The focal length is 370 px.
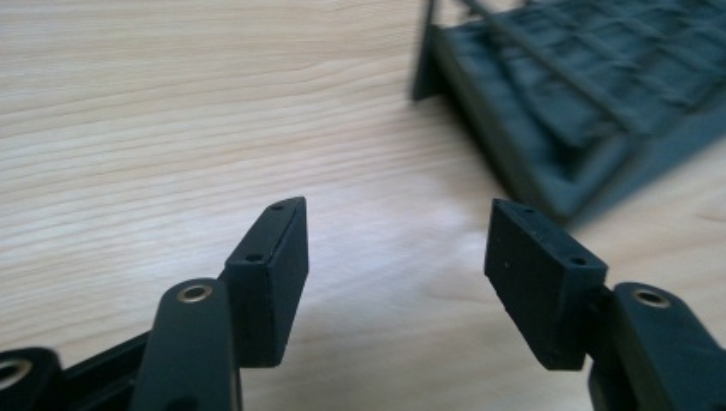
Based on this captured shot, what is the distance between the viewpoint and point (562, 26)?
0.514ft

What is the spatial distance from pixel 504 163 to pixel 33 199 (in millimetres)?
180

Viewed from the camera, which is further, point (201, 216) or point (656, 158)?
point (656, 158)

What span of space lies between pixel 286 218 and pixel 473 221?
89 millimetres

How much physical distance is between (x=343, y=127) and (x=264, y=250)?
0.109 metres

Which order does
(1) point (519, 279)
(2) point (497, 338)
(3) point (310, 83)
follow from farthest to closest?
1. (3) point (310, 83)
2. (2) point (497, 338)
3. (1) point (519, 279)

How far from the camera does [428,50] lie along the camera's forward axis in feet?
0.517

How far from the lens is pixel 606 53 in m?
0.146

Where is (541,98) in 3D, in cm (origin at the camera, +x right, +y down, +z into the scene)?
(6.7, -4.0, 13.8)

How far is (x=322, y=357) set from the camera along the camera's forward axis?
119mm

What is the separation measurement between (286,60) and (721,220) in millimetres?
213

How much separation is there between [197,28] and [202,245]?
0.442ft

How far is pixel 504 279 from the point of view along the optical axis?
92mm

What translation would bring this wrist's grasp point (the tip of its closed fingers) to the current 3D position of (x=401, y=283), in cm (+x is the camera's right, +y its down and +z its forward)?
(0.4, 2.1, 2.1)

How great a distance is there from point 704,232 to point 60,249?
0.826 ft

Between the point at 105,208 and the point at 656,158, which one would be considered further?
the point at 656,158

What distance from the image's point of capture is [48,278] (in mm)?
125

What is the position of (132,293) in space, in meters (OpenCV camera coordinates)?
(-0.078, 0.030, 0.125)

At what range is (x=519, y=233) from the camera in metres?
0.084

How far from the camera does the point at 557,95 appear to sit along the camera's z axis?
0.138 m

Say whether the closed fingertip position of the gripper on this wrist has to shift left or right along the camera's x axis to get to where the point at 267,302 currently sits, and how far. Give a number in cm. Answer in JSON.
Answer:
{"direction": "left", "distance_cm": 2.8}

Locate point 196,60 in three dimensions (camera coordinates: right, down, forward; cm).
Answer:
(-8.5, -7.4, 18.9)

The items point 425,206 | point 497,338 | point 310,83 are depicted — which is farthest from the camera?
point 310,83

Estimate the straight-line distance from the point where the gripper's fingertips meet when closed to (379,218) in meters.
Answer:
0.035

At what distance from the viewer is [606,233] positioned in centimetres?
15.1

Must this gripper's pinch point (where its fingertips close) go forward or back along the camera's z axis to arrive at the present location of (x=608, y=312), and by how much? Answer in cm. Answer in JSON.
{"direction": "back", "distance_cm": 4.8}

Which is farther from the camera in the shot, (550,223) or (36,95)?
(36,95)
